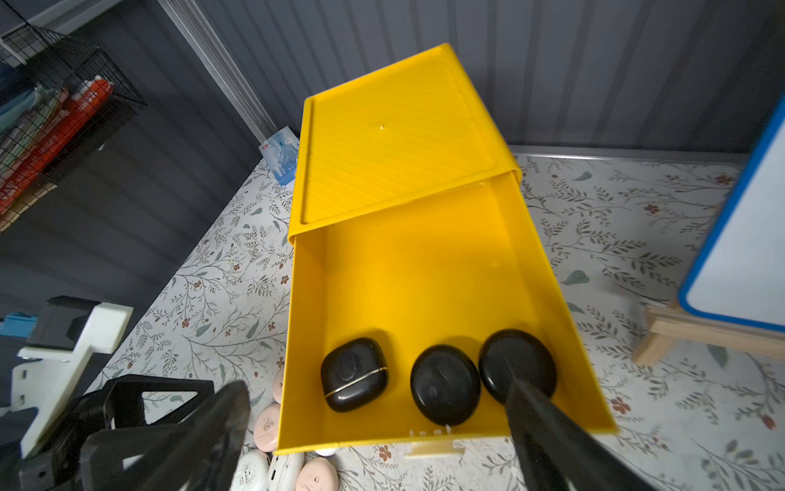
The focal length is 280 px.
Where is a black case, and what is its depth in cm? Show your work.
Position in the image: (355, 375)
Endpoints: (322, 388), (384, 361)
Size in the image = √((384 − 322)² + (388 − 361)²) = 68 px
Actual size ≈ 5.1 cm
Distance from the camera = focal length × actual size / size in the image = 280 × 5.1 / 68 = 21.0 cm
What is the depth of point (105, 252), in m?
0.530
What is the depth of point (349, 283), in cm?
26.9
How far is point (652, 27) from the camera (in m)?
0.324
